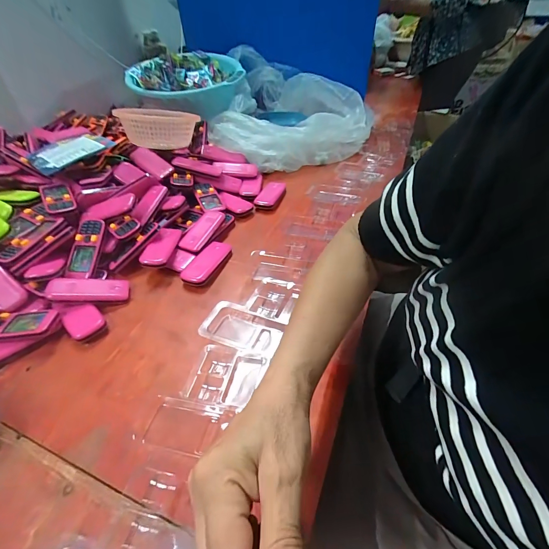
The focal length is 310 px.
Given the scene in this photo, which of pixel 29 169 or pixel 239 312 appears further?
pixel 29 169

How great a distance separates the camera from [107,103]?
970 millimetres

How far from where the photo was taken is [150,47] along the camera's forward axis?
932 mm

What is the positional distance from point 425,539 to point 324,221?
1.550ft

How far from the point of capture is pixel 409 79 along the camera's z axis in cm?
128.9

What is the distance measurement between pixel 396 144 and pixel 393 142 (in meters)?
0.010

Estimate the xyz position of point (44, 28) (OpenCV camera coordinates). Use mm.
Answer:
(-575, -615, 766)

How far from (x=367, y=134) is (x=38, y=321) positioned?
0.778 m

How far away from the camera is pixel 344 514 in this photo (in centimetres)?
42.9

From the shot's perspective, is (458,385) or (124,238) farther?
(124,238)

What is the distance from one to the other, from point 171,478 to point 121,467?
0.055 meters

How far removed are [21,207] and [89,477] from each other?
0.441m

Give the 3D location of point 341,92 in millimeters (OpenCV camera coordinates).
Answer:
(166, -452, 764)

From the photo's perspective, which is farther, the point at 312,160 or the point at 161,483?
the point at 312,160

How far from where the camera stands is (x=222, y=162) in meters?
0.696

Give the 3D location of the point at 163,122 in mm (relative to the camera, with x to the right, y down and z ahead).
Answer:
(-211, -289, 585)

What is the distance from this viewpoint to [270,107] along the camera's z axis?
94.6 cm

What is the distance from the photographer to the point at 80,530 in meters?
0.271

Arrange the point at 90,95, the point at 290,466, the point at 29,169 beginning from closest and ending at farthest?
the point at 290,466, the point at 29,169, the point at 90,95

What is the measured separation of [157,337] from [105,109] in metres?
0.928

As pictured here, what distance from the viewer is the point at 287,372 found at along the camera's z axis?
0.219 meters

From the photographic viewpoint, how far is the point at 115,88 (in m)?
0.906

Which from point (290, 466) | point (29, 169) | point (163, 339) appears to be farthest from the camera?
point (29, 169)
